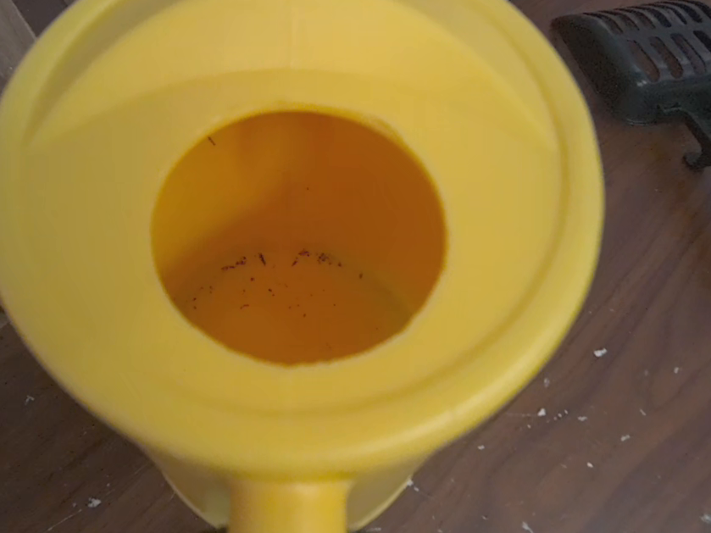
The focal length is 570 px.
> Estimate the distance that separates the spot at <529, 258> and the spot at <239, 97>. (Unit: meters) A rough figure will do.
0.05 meters
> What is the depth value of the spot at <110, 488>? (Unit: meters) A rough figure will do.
Depth: 0.30 meters.
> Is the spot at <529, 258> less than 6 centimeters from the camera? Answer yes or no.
no
